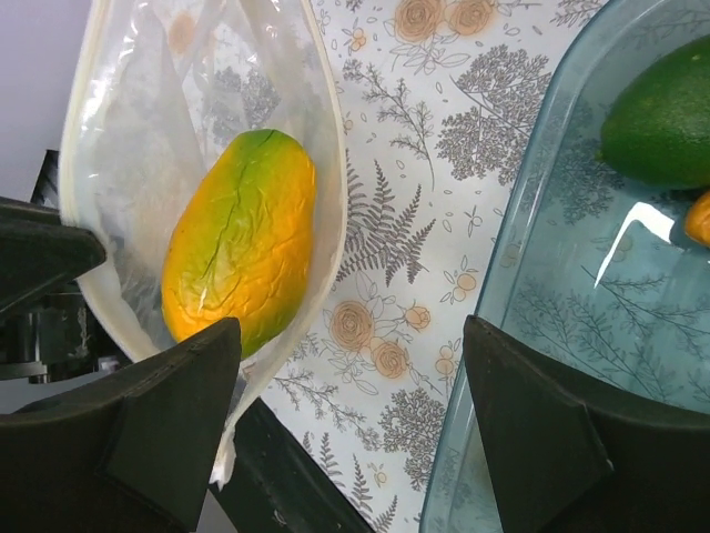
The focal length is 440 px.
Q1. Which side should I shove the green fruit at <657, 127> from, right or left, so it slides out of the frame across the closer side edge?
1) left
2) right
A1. 1)

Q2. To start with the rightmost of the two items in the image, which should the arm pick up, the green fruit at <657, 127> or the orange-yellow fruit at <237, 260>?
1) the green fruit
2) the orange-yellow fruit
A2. 1)

